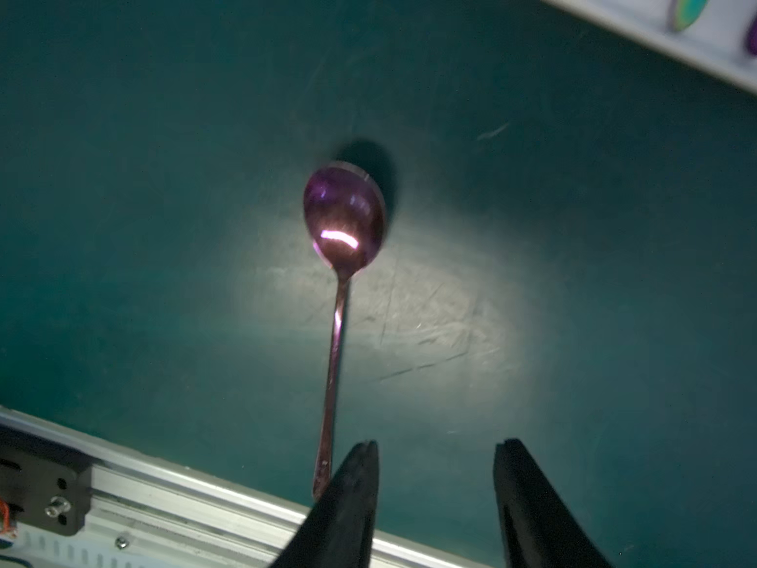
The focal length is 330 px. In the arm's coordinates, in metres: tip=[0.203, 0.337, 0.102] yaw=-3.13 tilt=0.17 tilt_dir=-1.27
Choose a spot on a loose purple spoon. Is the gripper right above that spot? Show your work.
Loose purple spoon: at (344, 219)
Going straight down, the gripper lands at: (437, 333)
Error right in the picture ≈ -0.042 m
Error up in the picture ≈ 0.060 m
Picture right, in the arm's axes = (cos(yaw), sin(yaw)) = (cos(-3.13), sin(-3.13)) = (-1.000, -0.012)
Picture up, in the arm's axes = (-sin(yaw), cos(yaw)) = (0.012, -1.000)
Move = error right × picture right + error up × picture up = -0.042 × (-1.000, -0.012) + 0.060 × (0.012, -1.000) = (0.043, -0.059) m
New position = tip + move = (0.203, 0.337) + (0.043, -0.059) = (0.246, 0.278) m
Length of the move = √(0.043² + (-0.059)²) = 0.073 m
Lined up (within 0.02 m)? 0.073 ≥ 0.02, so no
